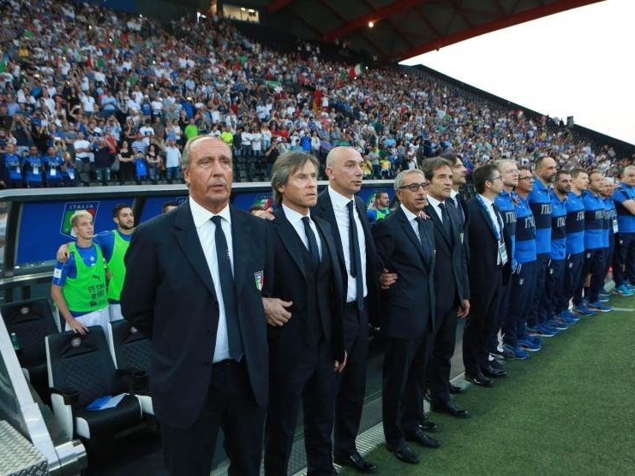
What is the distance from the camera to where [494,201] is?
15.3ft

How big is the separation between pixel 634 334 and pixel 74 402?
5.86 m

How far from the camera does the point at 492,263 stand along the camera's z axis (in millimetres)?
4394

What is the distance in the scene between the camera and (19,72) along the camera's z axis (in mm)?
11798

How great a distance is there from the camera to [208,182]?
6.83ft

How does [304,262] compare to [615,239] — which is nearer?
[304,262]

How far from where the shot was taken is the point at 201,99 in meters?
15.2

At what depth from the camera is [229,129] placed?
14.3 meters

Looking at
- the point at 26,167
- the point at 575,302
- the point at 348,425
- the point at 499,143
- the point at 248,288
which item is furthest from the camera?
the point at 499,143

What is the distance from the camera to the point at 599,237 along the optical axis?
6627 mm

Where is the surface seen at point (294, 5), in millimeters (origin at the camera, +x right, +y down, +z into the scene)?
(-1465, -14802, 30905)

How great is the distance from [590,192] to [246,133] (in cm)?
956

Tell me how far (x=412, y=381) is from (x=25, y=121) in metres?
10.1

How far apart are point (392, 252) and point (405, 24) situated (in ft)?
115

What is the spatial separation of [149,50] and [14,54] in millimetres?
4968

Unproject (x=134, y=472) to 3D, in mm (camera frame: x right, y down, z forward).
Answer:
(-1192, 1525, 3193)

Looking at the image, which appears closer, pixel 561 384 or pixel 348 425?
pixel 348 425

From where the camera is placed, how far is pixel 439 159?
12.9 ft

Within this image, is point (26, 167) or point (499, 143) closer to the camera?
point (26, 167)

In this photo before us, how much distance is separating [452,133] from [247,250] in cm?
2556

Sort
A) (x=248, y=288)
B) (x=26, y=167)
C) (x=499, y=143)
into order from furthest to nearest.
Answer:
(x=499, y=143) → (x=26, y=167) → (x=248, y=288)

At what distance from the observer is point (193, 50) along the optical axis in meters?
19.6

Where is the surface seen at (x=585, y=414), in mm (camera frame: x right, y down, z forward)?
(2099, 1385, 3731)
